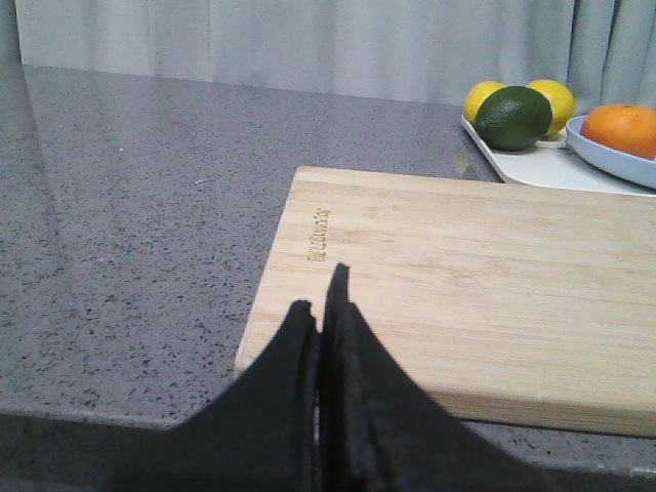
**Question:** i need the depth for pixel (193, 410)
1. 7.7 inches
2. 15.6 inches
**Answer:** 1. 7.7 inches

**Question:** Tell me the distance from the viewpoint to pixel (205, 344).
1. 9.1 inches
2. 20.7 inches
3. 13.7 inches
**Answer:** 1. 9.1 inches

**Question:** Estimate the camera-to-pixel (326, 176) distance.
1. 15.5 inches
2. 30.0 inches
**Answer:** 1. 15.5 inches

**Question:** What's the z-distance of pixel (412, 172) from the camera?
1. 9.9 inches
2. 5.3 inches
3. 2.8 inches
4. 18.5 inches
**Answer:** 4. 18.5 inches

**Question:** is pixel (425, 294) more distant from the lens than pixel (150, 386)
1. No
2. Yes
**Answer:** 2. Yes

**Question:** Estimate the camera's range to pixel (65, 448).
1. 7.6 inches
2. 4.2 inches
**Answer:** 1. 7.6 inches

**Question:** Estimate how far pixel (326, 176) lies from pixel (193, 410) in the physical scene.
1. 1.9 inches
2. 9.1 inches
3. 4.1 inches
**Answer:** 2. 9.1 inches

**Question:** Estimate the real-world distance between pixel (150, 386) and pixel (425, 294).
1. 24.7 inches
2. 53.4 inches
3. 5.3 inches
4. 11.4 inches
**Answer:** 3. 5.3 inches

